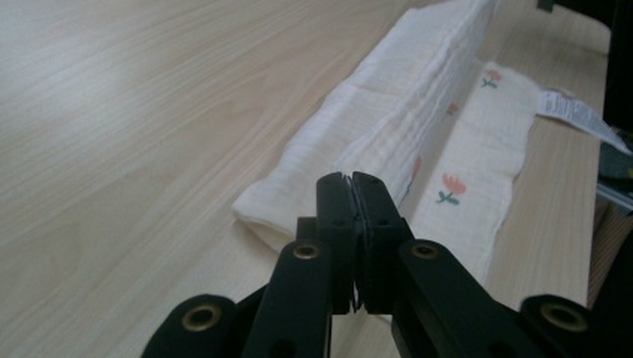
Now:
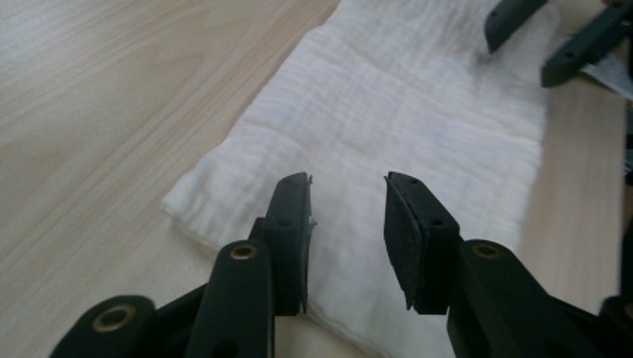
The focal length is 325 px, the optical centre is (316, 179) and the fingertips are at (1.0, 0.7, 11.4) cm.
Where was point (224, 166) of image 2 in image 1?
[280, 178]
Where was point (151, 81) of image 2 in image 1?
[228, 125]
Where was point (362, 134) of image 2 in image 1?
[378, 149]
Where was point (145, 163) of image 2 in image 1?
[225, 180]
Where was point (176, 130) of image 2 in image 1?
[246, 156]
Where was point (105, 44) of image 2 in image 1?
[196, 101]
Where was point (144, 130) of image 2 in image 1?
[224, 158]
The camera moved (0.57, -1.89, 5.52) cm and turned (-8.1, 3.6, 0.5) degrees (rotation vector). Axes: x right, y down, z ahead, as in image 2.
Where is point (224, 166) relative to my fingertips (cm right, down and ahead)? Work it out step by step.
Match in image 1: (280, 178)
Lens distortion: small
Without the rotation = (280, 178) rotated by (8.1, -3.6, -0.5) degrees = (258, 132)
Shift in x = 258 - 224 = 34 px
Pixels from centre = 258 - 316 = -58 px
Depth = (focal length * move right - pixels from centre * move ahead) / shift = (325 * 0.57 - (-58) * 5.52) / 34 = (185.25 - (-320.16)) / 34 = 505.41 / 34 = 14.9 cm
Right of the camera = (x - centre x) * depth / focal length = (224 - 316) * 14.9 / 325 = -4.2 cm
Down from the camera = (y - centre y) * depth / focal length = (166 - 179) * 14.9 / 325 = -0.6 cm
Offset = (right, down, depth) - fingertips = (-4.2, -0.6, 14.9) - (1.0, 0.7, 11.4) = (-5.2, -1.3, 3.5) cm
Between the fingers? no
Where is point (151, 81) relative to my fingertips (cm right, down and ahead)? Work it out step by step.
Match in image 1: (228, 125)
Lens distortion: small
Without the rotation = (228, 125) rotated by (8.1, -3.6, -0.5) degrees = (201, 76)
Shift in x = 201 - 151 = 50 px
Pixels from centre = 201 - 316 = -115 px
Depth = (focal length * move right - pixels from centre * move ahead) / shift = (325 * 0.57 - (-115) * 5.52) / 50 = (185.25 - (-634.8)) / 50 = 820.05 / 50 = 16.4 cm
Right of the camera = (x - centre x) * depth / focal length = (151 - 316) * 16.4 / 325 = -8.3 cm
Down from the camera = (y - centre y) * depth / focal length = (81 - 179) * 16.4 / 325 = -4.9 cm
Offset = (right, down, depth) - fingertips = (-8.3, -4.9, 16.4) - (1.0, 0.7, 11.4) = (-9.3, -5.6, 5.0) cm
Between the fingers? no
